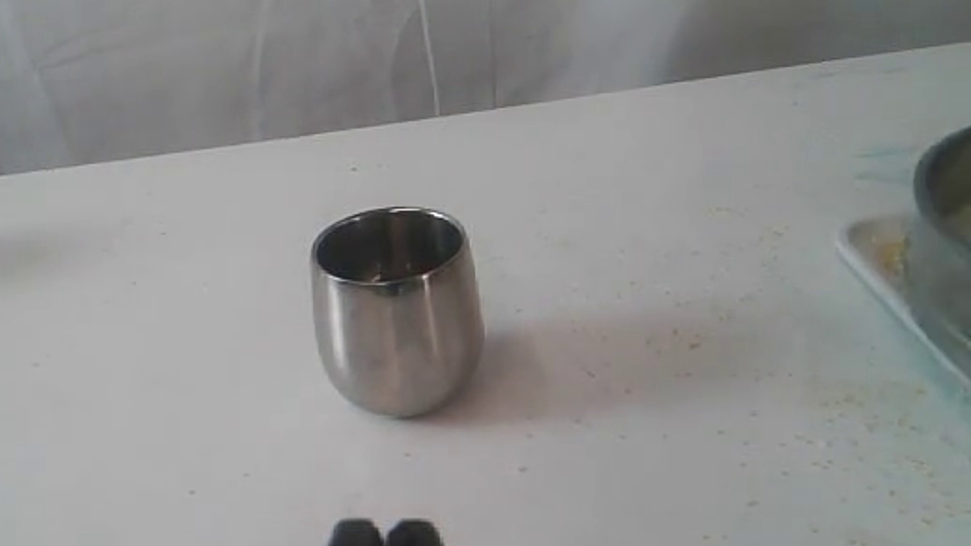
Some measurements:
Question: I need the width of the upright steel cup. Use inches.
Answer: 2.8 inches

